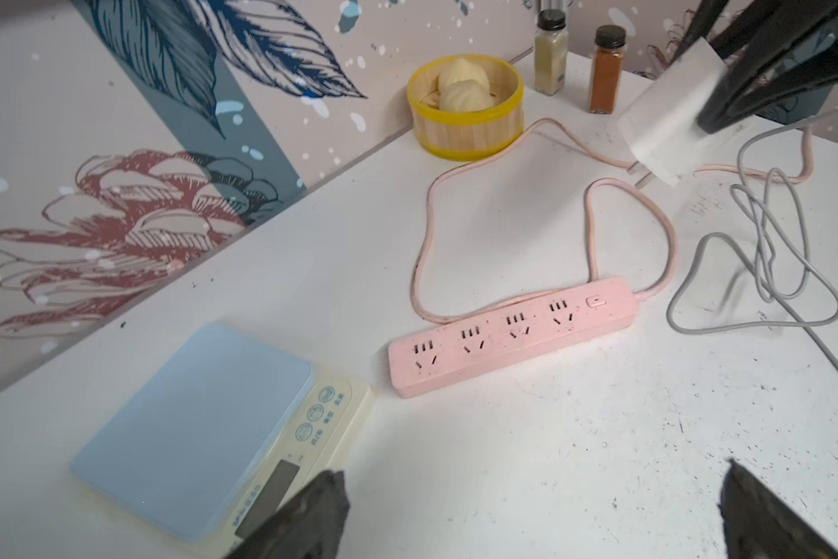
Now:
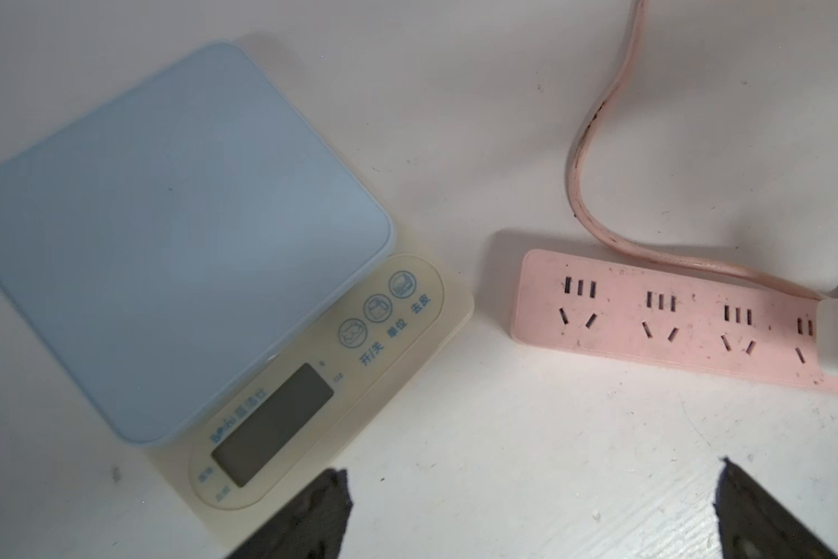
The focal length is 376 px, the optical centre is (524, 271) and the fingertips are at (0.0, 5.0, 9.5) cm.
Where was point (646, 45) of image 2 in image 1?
[437, 220]
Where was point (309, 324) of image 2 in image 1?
[278, 437]
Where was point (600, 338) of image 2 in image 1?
[441, 365]
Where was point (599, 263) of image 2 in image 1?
[430, 330]
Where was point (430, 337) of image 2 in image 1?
[348, 414]
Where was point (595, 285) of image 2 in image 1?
[431, 341]
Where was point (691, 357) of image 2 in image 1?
[496, 351]
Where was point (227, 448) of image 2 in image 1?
[242, 527]
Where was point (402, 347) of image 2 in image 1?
[333, 426]
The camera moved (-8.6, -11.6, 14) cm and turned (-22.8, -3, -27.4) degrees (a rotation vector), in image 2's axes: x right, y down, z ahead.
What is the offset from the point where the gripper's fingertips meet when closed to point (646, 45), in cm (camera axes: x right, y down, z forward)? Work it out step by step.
Same point in image 1: (437, 220)
Lens distortion: small
With the camera's turn undone = (437, 220) rotated by (22.8, 3, 27.4) degrees = (522, 19)
Parallax in x = 522 − 646 = -124 px
Pixels from centre = 522 − 524 = -2 px
Depth = (focal length × move right − pixels from centre × move ahead) / parallax = (376 × (-8.6) − (-2) × 14) / (-124) = (-3233.6 − (-28)) / (-124) = -3205.6 / (-124) = 25.9 cm
Right of the camera ≈ 8.4 cm
Down from the camera ≈ -14.6 cm
From the fingertips = (right, down, depth) − fingertips = (8.4, -14.6, 25.9) − (0.0, 5.0, 9.5) = (8.4, -19.6, 16.4) cm
Between the fingers? no
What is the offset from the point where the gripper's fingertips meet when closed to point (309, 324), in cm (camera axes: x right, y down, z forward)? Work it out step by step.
Same point in image 1: (278, 437)
Lens distortion: small, but non-square pixels can throw off triangulation
Depth ≈ 16.3 cm
Right of the camera = (x − centre x) × depth / focal length = (309 − 524) × 16.3 / 376 = -9.3 cm
Down from the camera = (y − centre y) × depth / focal length = (324 − 271) × 16.3 / 376 = 2.3 cm
From the fingertips = (right, down, depth) − fingertips = (-9.3, 2.3, 16.3) − (0.0, 5.0, 9.5) = (-9.3, -2.7, 6.8) cm
Between the fingers? no
